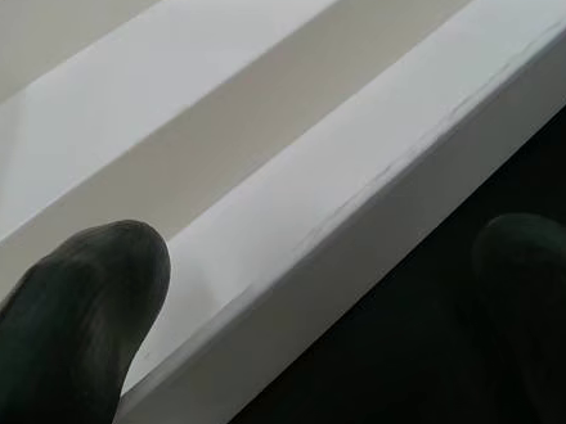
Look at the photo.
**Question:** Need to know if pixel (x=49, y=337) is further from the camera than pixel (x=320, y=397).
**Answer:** nope

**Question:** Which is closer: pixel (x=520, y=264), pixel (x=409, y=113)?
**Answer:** pixel (x=520, y=264)

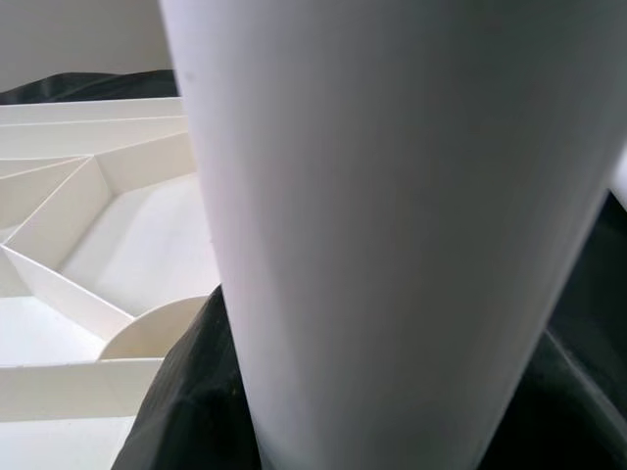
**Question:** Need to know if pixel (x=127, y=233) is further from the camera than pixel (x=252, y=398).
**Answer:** yep

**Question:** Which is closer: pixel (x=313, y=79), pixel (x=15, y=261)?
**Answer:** pixel (x=313, y=79)

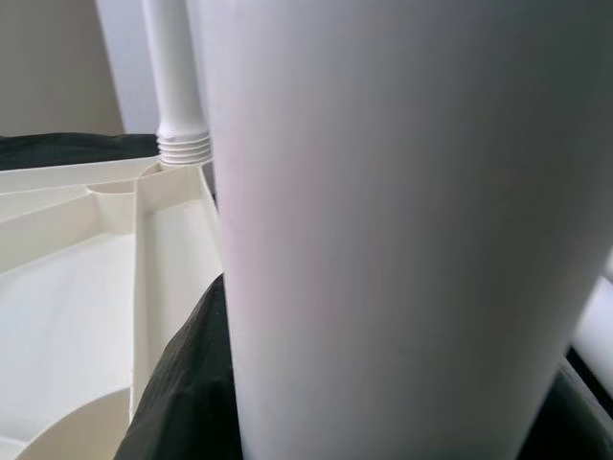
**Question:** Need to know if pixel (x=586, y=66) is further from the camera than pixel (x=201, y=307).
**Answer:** nope

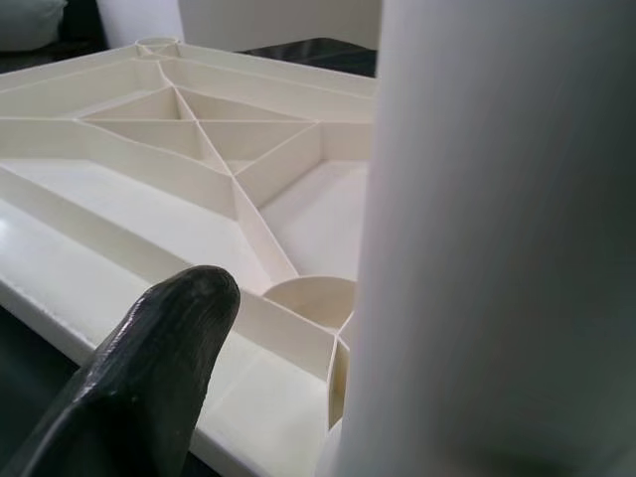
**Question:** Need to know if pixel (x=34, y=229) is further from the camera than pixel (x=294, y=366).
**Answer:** yep

